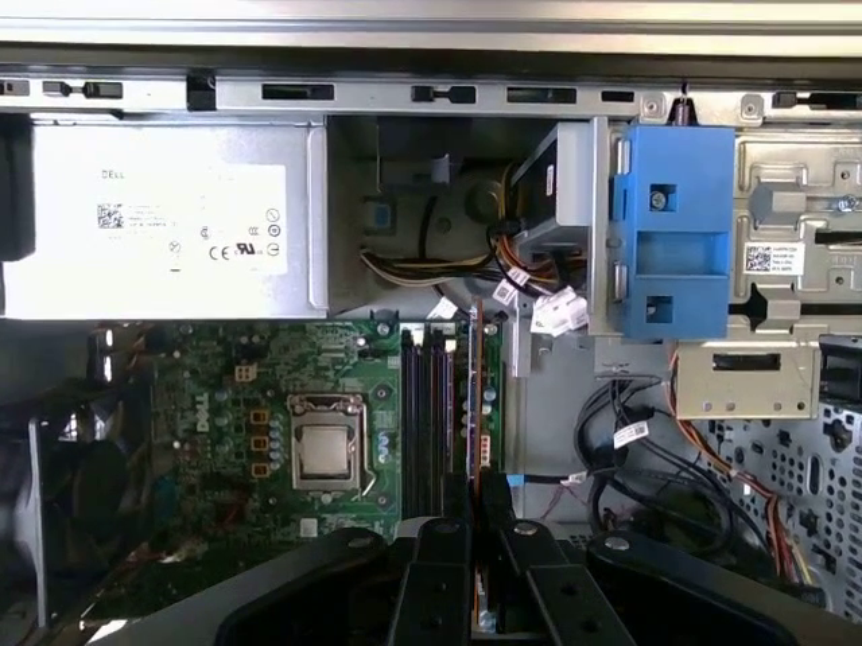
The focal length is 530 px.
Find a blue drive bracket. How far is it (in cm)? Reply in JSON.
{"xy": [671, 214], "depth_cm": 20.4}
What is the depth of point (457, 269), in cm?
35.8
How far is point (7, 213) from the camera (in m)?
0.205
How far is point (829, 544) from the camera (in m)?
0.269
